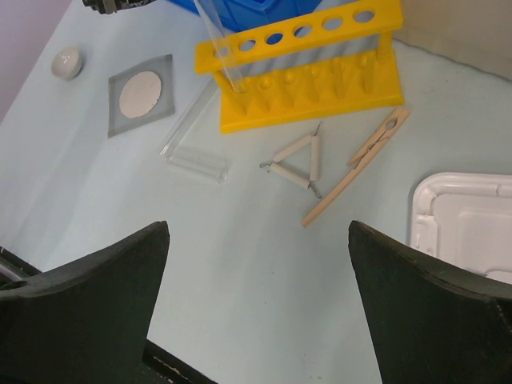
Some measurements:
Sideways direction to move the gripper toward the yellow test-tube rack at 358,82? right
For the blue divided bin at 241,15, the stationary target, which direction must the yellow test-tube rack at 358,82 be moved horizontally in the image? left
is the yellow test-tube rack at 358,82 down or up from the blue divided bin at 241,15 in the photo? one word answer down
